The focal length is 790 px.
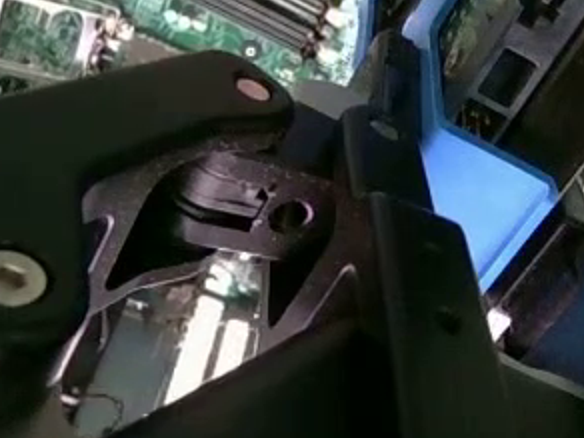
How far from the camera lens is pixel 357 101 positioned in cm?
12.9

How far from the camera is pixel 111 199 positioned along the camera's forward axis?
0.092 meters

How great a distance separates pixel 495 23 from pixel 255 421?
0.089m

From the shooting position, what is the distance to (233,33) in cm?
42.2

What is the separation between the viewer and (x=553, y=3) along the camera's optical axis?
12.4 centimetres

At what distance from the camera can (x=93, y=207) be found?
0.090 metres

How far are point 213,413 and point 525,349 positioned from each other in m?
0.068

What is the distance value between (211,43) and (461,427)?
1.241 feet

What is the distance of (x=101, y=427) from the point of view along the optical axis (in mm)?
399

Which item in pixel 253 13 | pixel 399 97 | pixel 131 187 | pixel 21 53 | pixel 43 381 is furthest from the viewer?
pixel 21 53

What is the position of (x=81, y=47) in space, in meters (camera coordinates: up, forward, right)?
(0.091, 0.429, -0.109)

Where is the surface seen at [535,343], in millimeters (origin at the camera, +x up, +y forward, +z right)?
(-20, 123, 39)

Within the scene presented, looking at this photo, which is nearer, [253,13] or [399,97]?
[399,97]

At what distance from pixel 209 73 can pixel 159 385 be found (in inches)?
13.80

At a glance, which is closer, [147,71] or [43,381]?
[43,381]

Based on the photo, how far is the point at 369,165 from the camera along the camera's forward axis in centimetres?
10.8

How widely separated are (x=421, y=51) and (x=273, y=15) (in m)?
0.266

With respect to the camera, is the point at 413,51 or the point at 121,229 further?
the point at 413,51

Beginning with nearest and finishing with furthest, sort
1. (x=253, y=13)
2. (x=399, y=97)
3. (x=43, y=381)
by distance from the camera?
(x=43, y=381), (x=399, y=97), (x=253, y=13)

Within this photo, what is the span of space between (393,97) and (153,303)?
371 mm

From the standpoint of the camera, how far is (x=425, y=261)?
0.089m

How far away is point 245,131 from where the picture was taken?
4.12 inches

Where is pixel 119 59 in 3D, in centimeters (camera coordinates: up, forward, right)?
(8.6, 43.8, -9.1)
